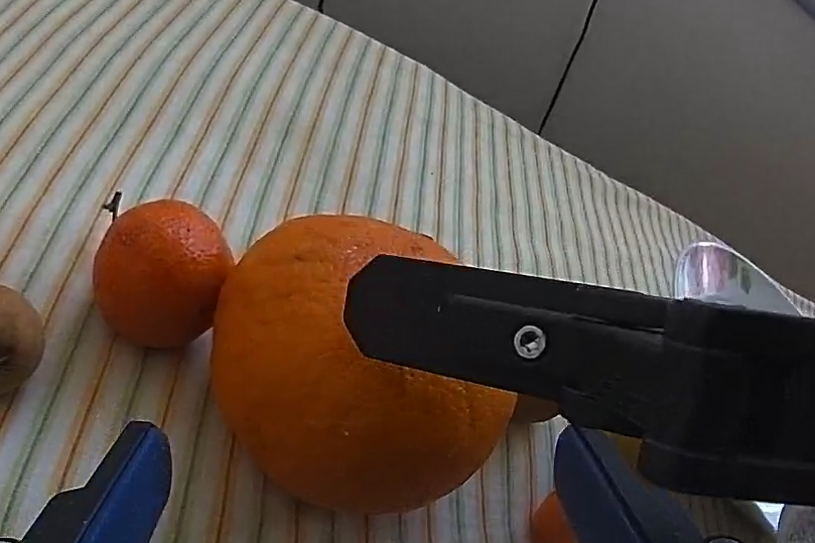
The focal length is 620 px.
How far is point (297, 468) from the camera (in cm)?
12.3
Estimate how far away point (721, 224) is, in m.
0.581
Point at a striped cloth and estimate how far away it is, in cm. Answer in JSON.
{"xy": [22, 56], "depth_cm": 19.0}
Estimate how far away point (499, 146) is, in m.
0.297
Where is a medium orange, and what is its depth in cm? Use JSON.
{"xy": [358, 433], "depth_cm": 11.8}
